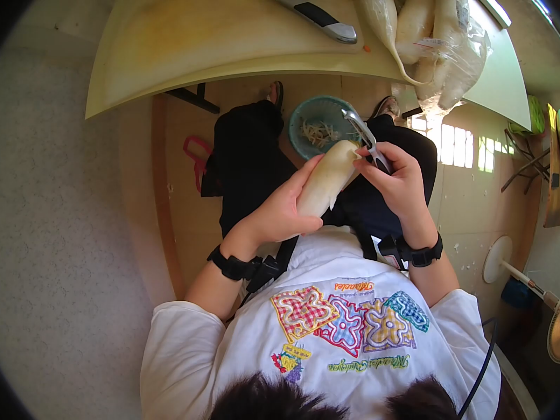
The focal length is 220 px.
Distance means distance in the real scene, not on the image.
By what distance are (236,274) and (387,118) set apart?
906mm

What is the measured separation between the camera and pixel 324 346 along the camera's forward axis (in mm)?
189

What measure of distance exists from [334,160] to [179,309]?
310 mm

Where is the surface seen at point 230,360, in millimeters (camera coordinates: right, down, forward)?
(-50, 148, 169)

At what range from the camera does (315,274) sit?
0.305 meters

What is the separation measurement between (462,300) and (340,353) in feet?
0.754

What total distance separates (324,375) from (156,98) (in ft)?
4.108

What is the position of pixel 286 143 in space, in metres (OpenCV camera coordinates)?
(0.023, -0.238, 0.749)

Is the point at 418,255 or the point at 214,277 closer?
the point at 418,255

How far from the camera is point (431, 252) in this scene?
0.258 meters

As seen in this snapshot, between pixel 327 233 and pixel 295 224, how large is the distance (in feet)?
0.413

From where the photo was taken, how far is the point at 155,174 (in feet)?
3.151

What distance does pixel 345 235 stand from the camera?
37.5 centimetres

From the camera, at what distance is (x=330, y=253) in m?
0.337

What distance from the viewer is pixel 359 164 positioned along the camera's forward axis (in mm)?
270

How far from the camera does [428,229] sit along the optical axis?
25.4cm

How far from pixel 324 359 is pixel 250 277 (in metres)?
0.193

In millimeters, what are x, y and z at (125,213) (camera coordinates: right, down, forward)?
(-689, 15, 777)

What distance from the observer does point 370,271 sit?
305 mm
